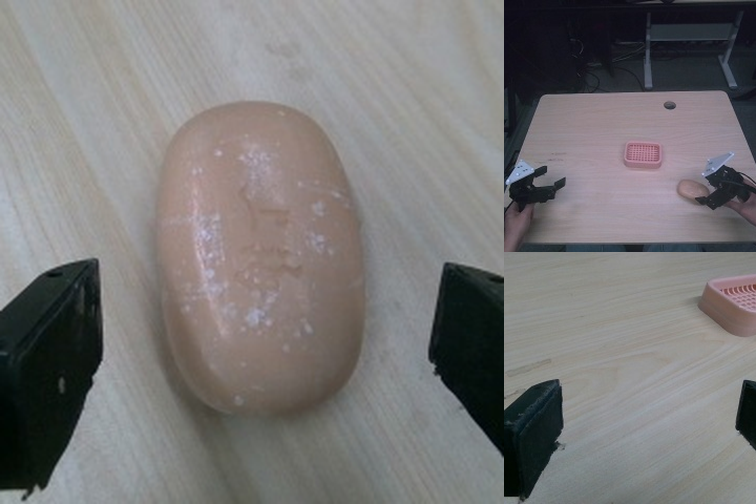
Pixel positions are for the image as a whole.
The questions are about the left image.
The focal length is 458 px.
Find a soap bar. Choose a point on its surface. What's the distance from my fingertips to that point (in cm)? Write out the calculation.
Where the fingertips would meet: at (258, 278), depth ≈ 11.2 cm
Soap bar: at (259, 252), depth ≈ 12.1 cm
Forward = object depth - fingertip depth = 12.1 - 11.2 = 0.9 cm
Right of the fingertips ≈ 0.1 cm
Down from the fingertips ≈ -0.6 cm
Distance = √(forward² + right² + down²) = √(0.9² + 0.1² + (-0.6)²) = 1.1 cm
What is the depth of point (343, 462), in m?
0.139
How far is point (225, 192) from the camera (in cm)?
12.5
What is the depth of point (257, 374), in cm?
11.7
